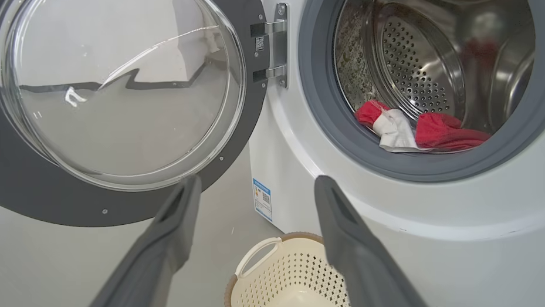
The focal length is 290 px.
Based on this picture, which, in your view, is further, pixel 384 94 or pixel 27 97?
pixel 384 94

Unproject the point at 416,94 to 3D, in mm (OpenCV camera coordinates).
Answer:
(348, -145, 717)

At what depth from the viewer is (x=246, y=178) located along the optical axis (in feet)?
3.010

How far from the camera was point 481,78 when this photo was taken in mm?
610

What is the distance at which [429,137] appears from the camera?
438mm

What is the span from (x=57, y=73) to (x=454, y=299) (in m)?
0.596

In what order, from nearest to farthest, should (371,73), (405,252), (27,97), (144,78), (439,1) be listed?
(27,97) → (144,78) → (405,252) → (439,1) → (371,73)

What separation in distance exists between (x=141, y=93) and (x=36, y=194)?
0.589 feet

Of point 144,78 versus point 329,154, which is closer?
point 144,78

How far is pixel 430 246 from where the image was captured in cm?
41.6

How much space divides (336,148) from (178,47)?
29.8 centimetres

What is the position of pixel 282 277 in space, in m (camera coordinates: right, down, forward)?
(0.018, 0.239, 0.574)

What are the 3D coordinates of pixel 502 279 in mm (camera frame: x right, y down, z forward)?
(272, 149, 361)

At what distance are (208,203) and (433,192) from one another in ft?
1.927

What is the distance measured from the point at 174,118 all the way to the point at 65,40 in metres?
0.169

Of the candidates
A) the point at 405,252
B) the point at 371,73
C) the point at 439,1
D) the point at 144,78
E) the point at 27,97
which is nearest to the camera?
the point at 27,97

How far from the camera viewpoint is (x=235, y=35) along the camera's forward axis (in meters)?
0.420

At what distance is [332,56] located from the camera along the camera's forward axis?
0.505m

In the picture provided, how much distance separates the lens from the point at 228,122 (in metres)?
0.484

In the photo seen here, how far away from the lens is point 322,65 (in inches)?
19.34

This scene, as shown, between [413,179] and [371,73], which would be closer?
[413,179]

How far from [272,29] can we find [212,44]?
10.9 centimetres

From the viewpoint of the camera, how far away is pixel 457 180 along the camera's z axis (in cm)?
37.7
